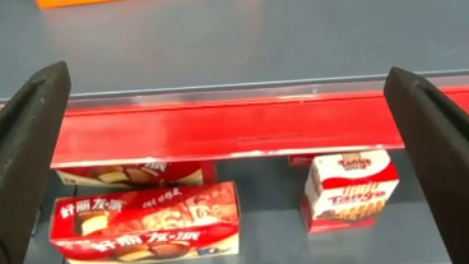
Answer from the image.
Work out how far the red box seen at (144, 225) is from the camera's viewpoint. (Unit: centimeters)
52.5 centimeters

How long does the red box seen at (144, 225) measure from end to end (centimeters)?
24.0 centimeters

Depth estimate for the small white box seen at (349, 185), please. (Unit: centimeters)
52.9 centimeters

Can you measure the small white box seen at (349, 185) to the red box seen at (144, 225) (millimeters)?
265 millimeters

